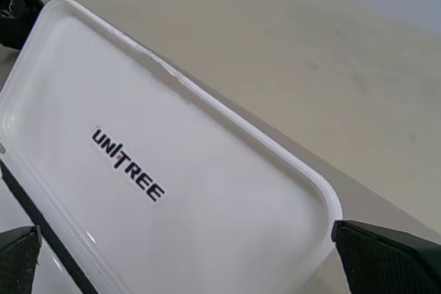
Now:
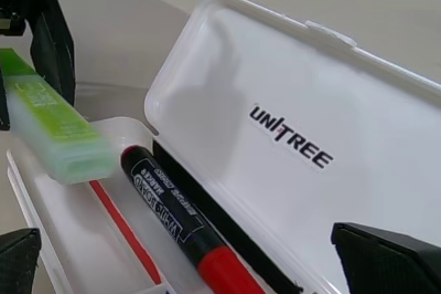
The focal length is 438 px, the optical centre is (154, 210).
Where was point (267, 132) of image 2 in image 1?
[107, 157]
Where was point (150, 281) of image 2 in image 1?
out of view
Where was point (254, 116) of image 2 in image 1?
[96, 139]
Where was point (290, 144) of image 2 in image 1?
[127, 173]
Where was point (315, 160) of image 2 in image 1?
[149, 193]
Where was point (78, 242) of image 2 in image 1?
out of view
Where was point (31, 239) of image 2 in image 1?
on the gripper
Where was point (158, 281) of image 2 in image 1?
out of view
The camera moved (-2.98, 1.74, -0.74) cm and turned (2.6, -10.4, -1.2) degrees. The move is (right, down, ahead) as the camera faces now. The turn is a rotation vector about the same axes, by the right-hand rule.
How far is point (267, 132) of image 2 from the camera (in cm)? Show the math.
In image 1: (107, 157)
Lens distortion: small
With the camera's turn undone = (107, 157) rotated by (-2.6, 10.4, 1.2) degrees = (188, 177)
Disparity in x = 188 − 267 = -79 px
Pixels from centre = 188 − 154 = 34 px
Depth = (focal length × move right − pixels from centre × move ahead) / disparity = (438 × (-2.98) − 34 × (-0.74)) / (-79) = (-1305.24 − (-25.16)) / (-79) = -1280.08 / (-79) = 16.2 cm
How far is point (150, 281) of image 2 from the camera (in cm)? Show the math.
In image 1: out of view, so can't triangulate
Depth by eye ≈ 15.4 cm
